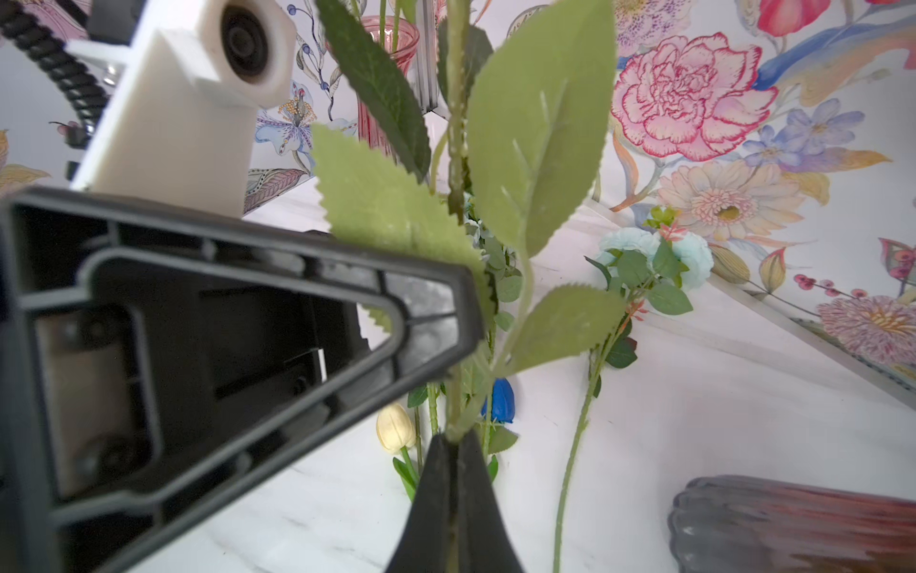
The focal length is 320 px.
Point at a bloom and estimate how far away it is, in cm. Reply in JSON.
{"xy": [733, 199], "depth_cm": 37.3}
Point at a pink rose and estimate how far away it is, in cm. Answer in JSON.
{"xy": [688, 106], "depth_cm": 35.9}
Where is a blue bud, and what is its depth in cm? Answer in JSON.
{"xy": [507, 419], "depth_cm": 30.4}
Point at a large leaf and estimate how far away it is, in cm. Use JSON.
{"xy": [555, 60], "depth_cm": 7.2}
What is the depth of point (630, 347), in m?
0.357
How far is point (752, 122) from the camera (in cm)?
32.6
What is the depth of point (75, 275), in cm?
6.2
